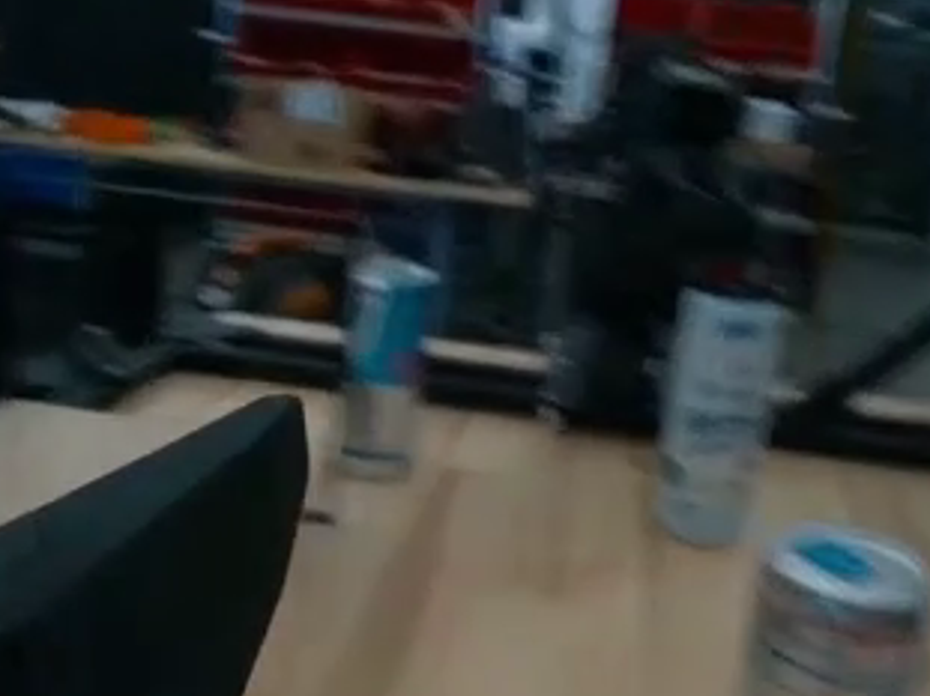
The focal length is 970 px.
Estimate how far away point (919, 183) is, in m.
5.355
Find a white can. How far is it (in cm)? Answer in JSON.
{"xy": [722, 365], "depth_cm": 56.5}
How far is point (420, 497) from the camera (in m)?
0.621
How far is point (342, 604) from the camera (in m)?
0.483
